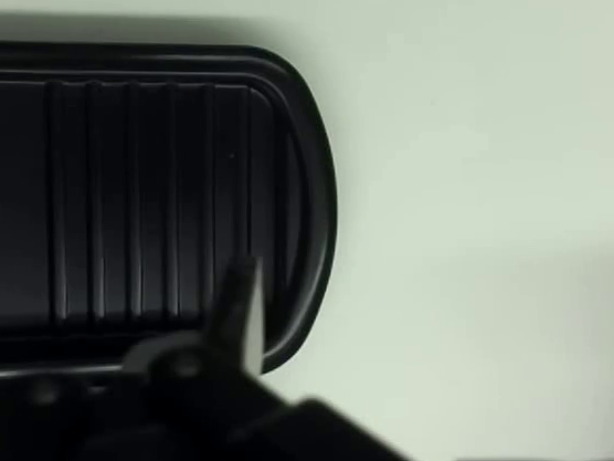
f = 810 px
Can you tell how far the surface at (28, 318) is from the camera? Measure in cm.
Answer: approx. 39.0 centimeters
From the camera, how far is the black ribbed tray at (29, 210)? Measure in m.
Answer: approx. 0.383 meters
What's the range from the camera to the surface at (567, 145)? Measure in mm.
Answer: approx. 428 millimeters
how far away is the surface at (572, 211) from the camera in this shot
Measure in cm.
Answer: approx. 43.2 centimeters
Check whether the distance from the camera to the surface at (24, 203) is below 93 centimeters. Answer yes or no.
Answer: yes
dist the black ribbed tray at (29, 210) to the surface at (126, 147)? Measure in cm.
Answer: approx. 5.4 centimeters
